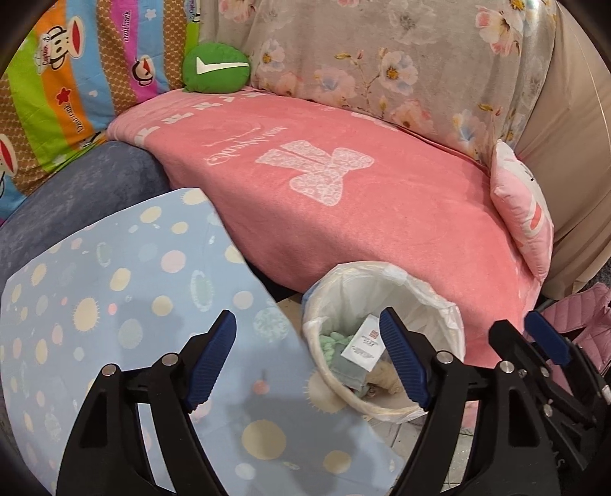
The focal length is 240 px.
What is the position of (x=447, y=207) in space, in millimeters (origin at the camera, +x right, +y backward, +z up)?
(345, -495, 98)

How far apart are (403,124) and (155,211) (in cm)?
91.3

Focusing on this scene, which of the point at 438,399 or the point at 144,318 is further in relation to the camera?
the point at 144,318

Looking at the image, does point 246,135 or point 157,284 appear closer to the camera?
point 157,284

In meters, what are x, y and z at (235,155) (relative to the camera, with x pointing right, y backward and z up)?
(-0.167, -0.506, 0.218)

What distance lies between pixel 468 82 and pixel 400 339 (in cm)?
93.2

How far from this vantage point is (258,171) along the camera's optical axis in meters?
0.467

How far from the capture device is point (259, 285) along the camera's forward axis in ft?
1.151

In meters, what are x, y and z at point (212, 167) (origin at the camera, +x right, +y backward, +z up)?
(-0.212, -0.478, 0.181)

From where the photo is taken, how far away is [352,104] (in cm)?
85.3

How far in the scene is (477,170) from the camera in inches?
27.77

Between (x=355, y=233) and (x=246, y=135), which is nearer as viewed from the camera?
(x=355, y=233)

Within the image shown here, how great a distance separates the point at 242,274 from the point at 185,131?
52.7 cm

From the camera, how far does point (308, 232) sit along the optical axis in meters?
0.432

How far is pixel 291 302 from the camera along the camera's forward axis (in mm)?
582

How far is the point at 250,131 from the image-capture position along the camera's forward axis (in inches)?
24.28

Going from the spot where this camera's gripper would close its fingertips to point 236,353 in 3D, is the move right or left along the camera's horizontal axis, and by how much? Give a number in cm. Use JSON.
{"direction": "left", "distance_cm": 9.1}

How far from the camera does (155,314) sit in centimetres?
28.3

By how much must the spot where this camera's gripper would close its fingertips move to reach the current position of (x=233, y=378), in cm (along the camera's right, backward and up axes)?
(-9.1, -12.1, -12.9)

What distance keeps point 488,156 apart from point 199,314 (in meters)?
1.049

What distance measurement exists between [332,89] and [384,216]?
28.97 inches

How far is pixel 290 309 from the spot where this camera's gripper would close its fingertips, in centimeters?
45.5

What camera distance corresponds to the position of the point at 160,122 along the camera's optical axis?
2.049ft

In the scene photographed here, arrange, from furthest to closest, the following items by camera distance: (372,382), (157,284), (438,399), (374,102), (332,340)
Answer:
(374,102), (332,340), (372,382), (157,284), (438,399)

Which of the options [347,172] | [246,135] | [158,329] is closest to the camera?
[158,329]

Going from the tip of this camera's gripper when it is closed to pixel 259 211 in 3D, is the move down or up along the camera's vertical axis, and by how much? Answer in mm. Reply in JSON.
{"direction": "up", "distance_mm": 108}

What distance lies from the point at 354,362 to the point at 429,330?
5.92 inches
